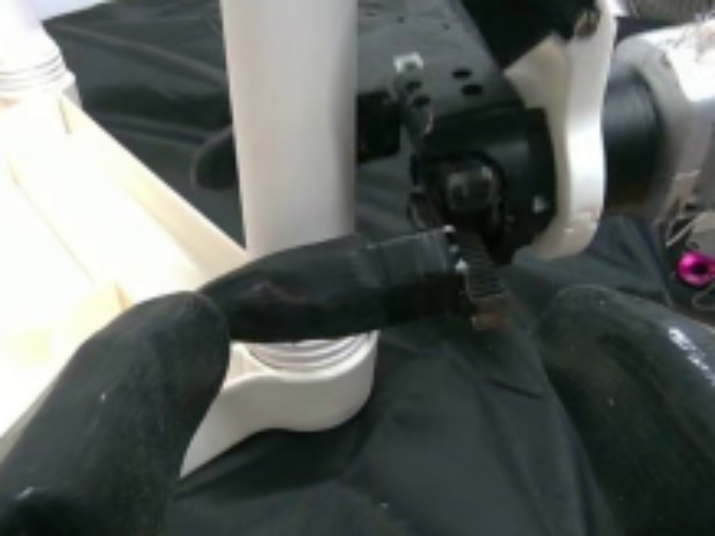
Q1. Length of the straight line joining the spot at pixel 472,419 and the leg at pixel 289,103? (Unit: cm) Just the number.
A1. 12.4

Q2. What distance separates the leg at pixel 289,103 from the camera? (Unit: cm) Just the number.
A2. 15.4

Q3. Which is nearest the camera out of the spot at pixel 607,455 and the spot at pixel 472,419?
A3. spot at pixel 607,455

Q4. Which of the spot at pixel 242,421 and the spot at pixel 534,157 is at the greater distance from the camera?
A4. spot at pixel 242,421

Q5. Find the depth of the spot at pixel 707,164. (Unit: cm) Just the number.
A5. 17.0

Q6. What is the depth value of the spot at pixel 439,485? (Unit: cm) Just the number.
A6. 18.6

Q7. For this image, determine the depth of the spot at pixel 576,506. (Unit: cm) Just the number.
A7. 18.1

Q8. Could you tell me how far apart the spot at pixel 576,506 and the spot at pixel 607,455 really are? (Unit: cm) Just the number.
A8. 11.6

